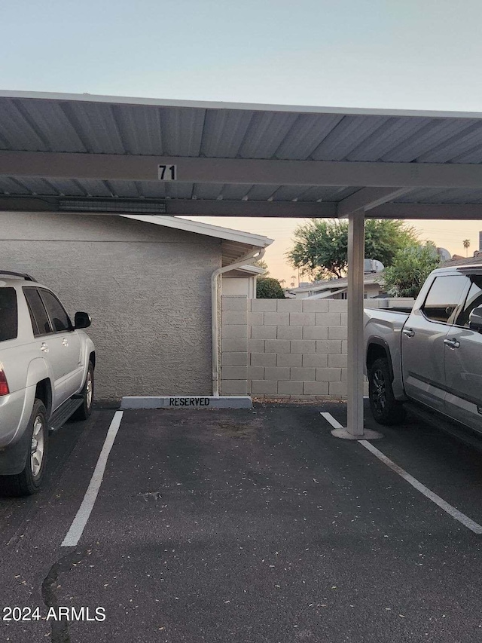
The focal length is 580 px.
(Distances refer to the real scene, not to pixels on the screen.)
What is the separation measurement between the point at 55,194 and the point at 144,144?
2742 millimetres

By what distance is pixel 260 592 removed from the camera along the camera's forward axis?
3.72 metres

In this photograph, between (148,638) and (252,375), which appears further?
(252,375)

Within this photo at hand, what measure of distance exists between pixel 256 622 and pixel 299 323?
24.0 ft

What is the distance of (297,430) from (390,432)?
1.31m

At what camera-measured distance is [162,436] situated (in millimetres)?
7805

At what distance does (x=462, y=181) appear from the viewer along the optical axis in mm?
6012

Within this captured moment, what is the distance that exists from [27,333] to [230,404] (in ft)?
15.6

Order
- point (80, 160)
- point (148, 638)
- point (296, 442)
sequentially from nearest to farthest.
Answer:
point (148, 638)
point (80, 160)
point (296, 442)

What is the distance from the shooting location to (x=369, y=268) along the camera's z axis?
30344 millimetres

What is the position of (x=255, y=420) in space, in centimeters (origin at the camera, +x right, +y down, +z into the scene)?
(23, 152, 889)

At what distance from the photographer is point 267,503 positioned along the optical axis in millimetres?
5309

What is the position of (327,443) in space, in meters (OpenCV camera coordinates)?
(1.12, 1.59, 7.48)

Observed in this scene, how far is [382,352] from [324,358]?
2081 millimetres

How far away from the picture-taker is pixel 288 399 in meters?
10.6

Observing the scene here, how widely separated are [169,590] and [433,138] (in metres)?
4.24

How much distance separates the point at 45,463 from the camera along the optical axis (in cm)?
569

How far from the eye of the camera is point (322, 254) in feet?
142

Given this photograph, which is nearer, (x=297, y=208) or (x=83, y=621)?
(x=83, y=621)

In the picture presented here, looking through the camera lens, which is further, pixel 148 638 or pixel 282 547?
pixel 282 547

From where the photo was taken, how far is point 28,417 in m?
5.08

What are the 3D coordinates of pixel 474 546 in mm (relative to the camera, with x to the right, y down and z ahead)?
(1808, 1747, 4465)

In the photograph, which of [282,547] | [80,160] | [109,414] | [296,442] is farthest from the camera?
[109,414]
